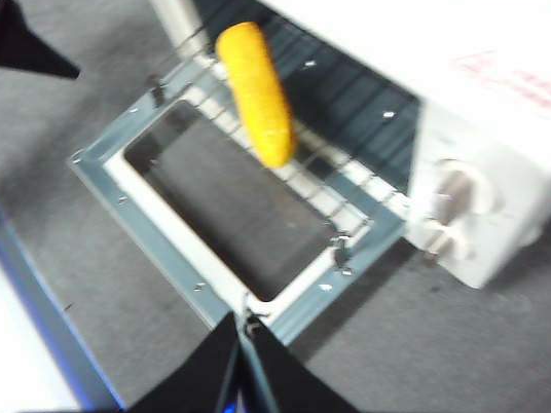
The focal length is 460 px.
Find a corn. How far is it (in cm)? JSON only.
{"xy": [242, 49], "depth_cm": 36.6}
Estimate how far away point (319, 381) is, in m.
0.091
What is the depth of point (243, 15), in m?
0.475
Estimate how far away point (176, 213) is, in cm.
46.4
